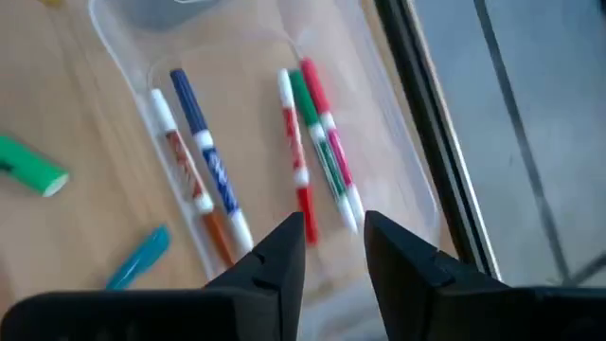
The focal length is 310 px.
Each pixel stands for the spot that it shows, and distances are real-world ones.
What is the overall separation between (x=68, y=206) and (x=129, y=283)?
0.203ft

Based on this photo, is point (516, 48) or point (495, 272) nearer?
point (495, 272)

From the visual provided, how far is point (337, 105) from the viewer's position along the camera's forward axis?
0.256m

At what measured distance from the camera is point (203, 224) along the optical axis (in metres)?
0.216

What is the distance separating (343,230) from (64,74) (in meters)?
0.223

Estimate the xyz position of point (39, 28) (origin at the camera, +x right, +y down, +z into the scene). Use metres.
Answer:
(-0.171, -0.091, 0.194)

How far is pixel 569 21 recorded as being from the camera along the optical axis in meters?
1.689

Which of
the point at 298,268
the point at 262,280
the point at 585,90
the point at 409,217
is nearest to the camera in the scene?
the point at 262,280

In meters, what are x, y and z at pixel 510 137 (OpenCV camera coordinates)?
(0.985, -0.163, 1.482)

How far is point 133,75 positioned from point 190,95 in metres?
0.042

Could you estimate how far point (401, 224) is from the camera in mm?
268

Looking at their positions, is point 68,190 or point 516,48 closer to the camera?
point 68,190

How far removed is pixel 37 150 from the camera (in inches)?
7.42

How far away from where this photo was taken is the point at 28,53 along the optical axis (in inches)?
7.54

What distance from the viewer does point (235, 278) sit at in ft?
0.202

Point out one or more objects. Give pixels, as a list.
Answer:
- clear bin (399, 162)

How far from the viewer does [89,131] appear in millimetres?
198

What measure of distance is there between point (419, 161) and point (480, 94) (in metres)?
1.408
